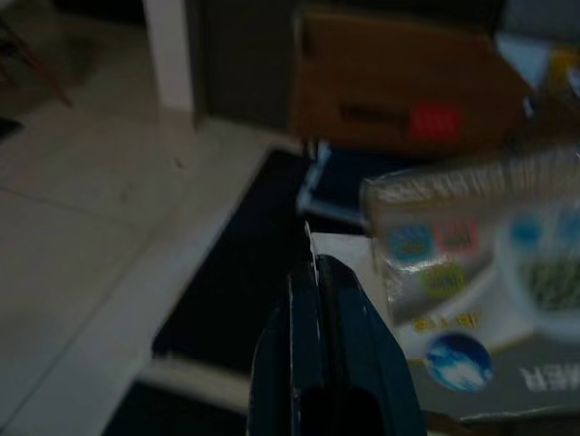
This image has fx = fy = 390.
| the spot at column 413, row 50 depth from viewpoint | 36 in. |
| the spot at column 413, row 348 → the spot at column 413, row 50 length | 38 in. |
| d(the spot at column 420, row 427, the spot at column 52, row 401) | 37 in. |
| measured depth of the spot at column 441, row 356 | 4 in. |
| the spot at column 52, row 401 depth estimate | 31 in. |
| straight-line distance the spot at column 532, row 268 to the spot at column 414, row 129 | 27 in. |
